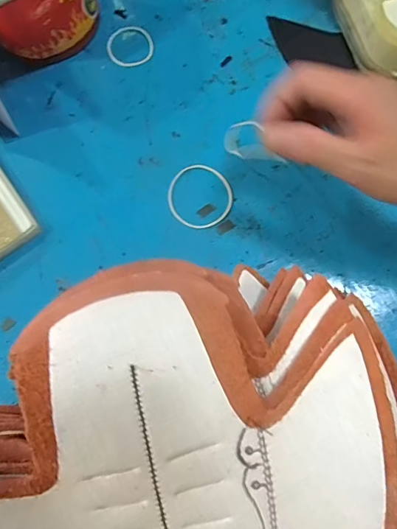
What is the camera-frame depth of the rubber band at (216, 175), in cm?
33.0
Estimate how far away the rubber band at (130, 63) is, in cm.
37.3
